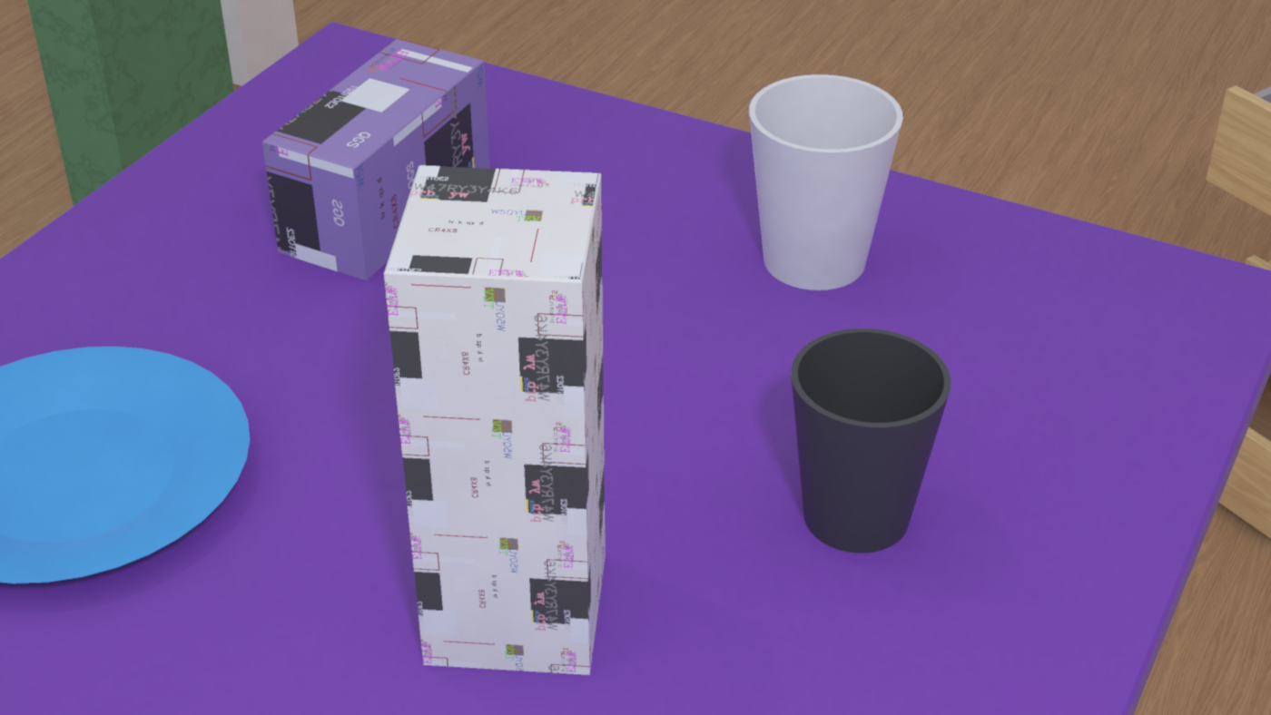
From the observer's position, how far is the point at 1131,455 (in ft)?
2.908

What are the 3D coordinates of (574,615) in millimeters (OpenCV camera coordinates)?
(-25, 106, 751)

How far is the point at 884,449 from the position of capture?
2.568 feet

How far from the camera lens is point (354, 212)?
0.973 m

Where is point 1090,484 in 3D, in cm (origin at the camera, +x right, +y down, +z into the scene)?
(21.7, 6.0, 87.0)

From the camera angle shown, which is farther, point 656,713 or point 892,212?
point 892,212

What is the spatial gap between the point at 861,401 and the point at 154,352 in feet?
1.175

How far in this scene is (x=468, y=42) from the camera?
2.618 metres

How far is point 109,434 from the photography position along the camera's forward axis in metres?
0.891

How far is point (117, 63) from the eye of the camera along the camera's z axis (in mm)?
2115

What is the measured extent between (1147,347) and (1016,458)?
122 millimetres

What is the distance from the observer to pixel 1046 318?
0.974 m

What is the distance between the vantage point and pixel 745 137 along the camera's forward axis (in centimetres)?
112.1

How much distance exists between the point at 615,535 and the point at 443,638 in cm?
11.0

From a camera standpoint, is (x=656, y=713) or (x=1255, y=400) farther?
(x=1255, y=400)

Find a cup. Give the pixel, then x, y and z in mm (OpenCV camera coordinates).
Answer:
(821, 185), at (96, -89, 943)

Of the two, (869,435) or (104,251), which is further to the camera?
(104,251)

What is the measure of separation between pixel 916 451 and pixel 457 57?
402 mm
